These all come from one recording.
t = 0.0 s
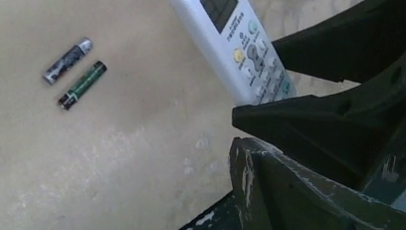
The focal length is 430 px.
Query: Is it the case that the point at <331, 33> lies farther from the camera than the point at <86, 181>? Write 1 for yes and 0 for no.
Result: 0
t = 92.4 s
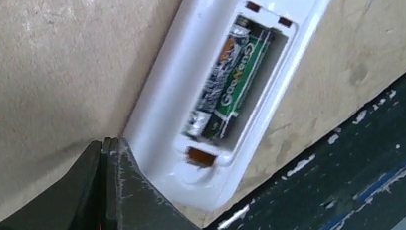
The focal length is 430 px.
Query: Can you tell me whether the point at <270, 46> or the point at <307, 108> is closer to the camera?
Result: The closer one is the point at <270, 46>.
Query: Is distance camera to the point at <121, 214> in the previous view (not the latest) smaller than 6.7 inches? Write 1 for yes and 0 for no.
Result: 0
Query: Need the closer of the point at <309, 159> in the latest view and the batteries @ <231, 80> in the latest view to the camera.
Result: That's the batteries @ <231, 80> in the latest view.
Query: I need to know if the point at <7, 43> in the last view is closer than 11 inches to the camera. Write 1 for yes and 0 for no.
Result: 1
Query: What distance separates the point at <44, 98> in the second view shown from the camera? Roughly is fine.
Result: Roughly 5 inches.
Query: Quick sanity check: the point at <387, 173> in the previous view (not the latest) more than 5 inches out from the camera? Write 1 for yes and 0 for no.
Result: 1
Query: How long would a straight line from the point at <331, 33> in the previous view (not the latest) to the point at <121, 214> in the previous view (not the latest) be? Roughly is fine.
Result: Looks like 8 inches.
